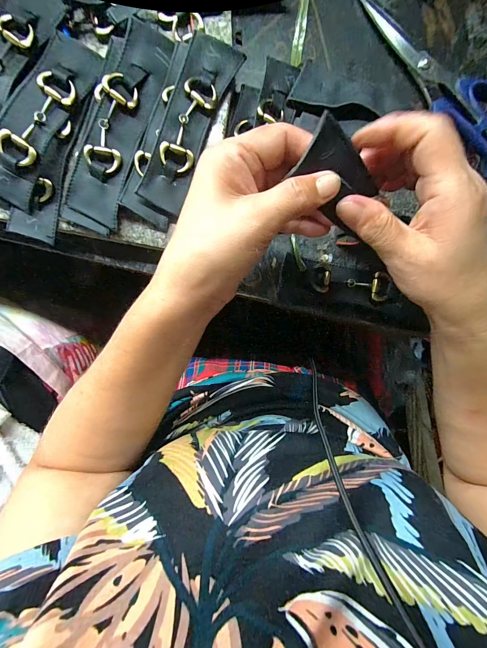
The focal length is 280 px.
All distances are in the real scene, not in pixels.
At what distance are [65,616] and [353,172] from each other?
26.5 cm

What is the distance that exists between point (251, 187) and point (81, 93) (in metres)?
0.178

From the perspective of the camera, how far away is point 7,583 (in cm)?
14.7

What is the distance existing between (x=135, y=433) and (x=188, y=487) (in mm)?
74

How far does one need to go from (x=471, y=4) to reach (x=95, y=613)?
507 mm

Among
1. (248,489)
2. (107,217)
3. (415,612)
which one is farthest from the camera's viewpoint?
(107,217)

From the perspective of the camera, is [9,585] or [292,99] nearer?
[9,585]

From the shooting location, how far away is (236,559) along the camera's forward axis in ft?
0.535

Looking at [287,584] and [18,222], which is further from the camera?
[18,222]

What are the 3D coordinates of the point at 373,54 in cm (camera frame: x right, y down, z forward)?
(11.4, -23.7, 25.1)

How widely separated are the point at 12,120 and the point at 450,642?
0.410 m

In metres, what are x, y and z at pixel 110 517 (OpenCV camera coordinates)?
(-0.078, 0.113, 0.167)

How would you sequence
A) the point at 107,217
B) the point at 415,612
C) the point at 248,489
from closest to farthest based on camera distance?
the point at 415,612 → the point at 248,489 → the point at 107,217

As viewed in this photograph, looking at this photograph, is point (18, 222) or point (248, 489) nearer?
point (248, 489)

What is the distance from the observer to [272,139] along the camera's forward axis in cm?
15.6

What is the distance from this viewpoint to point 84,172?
0.720 ft

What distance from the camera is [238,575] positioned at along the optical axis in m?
0.155

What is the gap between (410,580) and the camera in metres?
0.157

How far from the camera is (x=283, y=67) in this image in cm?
23.7

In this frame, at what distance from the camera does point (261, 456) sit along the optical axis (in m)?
0.232

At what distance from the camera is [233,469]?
213mm

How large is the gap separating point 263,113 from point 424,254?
17.4cm

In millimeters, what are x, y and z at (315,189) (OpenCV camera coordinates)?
(40, -75, 159)
